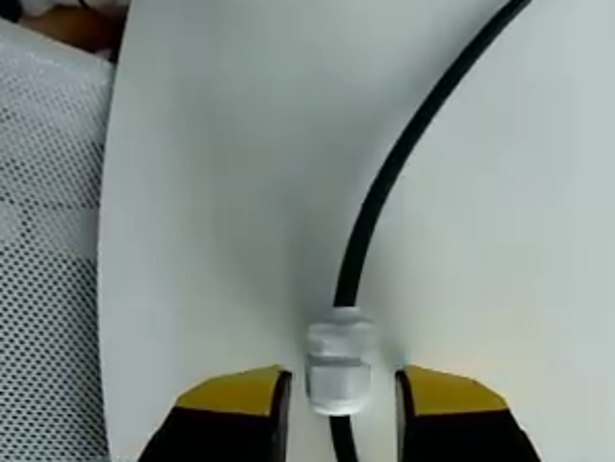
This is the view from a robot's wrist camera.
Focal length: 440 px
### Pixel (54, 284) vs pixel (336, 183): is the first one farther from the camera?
Yes

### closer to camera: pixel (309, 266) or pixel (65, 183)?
Out of pixel (309, 266) and pixel (65, 183), closest to the camera is pixel (309, 266).

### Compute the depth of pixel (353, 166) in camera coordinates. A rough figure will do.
Looking through the camera, pixel (353, 166) is about 6 inches away.

